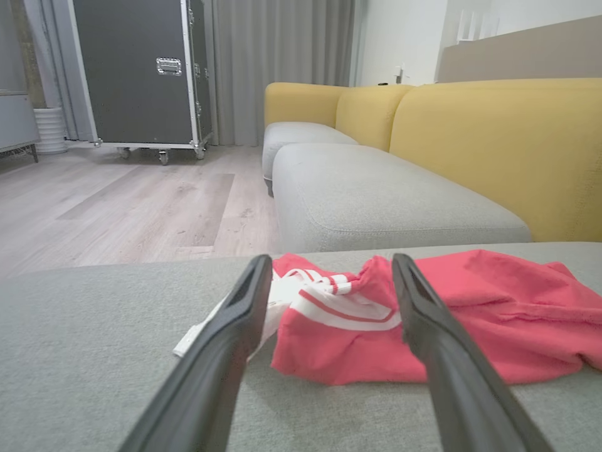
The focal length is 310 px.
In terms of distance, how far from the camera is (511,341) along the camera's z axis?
217 mm

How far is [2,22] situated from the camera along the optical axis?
2.45 metres

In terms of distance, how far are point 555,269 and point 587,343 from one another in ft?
0.37

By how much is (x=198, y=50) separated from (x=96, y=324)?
2721 millimetres

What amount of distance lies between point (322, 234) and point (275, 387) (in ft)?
1.42

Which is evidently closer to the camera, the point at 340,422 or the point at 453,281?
the point at 340,422

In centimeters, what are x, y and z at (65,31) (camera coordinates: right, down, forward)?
(-215.6, -178.3, 297.0)

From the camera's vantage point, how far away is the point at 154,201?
171.4cm

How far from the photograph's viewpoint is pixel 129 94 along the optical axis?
2253mm

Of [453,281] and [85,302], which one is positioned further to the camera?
[85,302]

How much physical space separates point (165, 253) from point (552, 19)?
1920mm

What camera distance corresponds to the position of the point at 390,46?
2.34 metres

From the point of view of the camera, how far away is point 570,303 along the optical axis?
0.25 m

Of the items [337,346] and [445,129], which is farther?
[445,129]

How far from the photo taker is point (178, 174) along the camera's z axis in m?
2.25

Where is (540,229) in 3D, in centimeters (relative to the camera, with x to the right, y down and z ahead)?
(60.3, 0.7, 71.0)

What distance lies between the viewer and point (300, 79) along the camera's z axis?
3.36 m
